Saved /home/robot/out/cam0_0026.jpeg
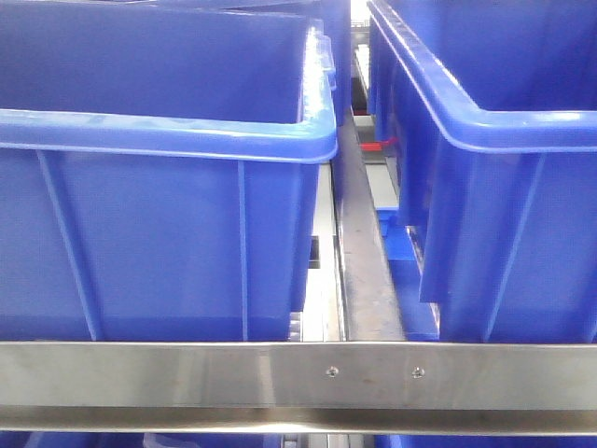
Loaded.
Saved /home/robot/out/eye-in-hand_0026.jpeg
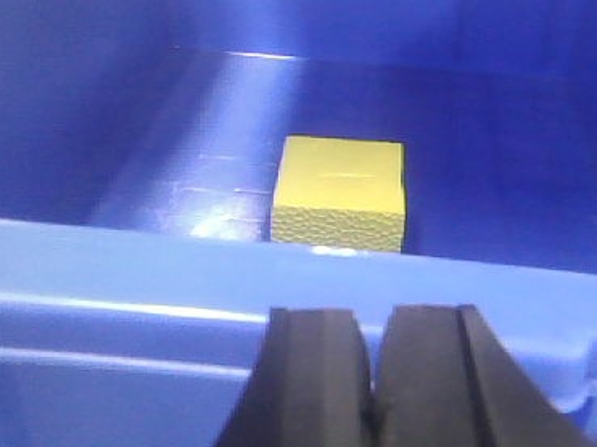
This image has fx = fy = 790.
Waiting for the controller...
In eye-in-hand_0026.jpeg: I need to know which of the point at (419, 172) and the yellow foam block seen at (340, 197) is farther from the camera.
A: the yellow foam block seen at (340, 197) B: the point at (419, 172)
B: the point at (419, 172)
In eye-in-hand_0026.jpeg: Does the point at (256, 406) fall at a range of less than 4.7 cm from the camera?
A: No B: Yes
A: No
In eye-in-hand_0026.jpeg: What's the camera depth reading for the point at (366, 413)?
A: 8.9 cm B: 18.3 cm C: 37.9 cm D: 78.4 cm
A: 8.9 cm
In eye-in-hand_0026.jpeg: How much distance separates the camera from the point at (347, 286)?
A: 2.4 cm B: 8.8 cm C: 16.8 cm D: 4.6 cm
C: 16.8 cm
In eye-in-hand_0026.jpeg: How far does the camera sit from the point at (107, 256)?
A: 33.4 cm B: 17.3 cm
B: 17.3 cm
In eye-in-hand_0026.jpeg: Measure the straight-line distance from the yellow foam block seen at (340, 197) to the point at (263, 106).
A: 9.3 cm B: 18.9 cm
B: 18.9 cm
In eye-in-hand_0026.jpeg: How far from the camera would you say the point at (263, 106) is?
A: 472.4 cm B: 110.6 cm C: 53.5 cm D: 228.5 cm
C: 53.5 cm
